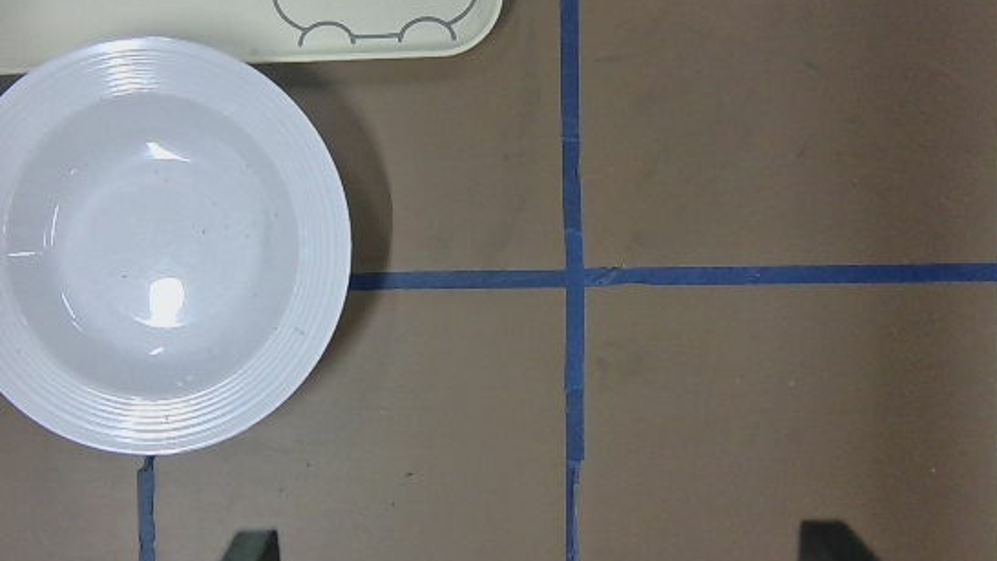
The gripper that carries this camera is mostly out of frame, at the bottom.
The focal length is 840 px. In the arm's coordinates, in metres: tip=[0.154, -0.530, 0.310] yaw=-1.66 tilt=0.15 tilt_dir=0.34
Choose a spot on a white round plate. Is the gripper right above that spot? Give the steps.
White round plate: at (145, 247)
Going straight down, the gripper lands at: (531, 364)
Error right in the image ≈ -0.215 m
Error up in the image ≈ 0.070 m
Image right, in the arm's axes = (cos(yaw), sin(yaw)) = (cos(-1.66), sin(-1.66)) = (-0.089, -0.996)
Image up, in the arm's axes = (-sin(yaw), cos(yaw)) = (0.996, -0.089)
Move = error right * image right + error up * image up = -0.215 * (-0.089, -0.996) + 0.070 * (0.996, -0.089) = (0.089, 0.208) m
New position = tip + move = (0.154, -0.530) + (0.089, 0.208) = (0.243, -0.322) m
Length of the move = sqrt(0.089^2 + 0.208^2) = 0.226 m
Lined up (within 0.02 m)? 0.226 >= 0.02, so no
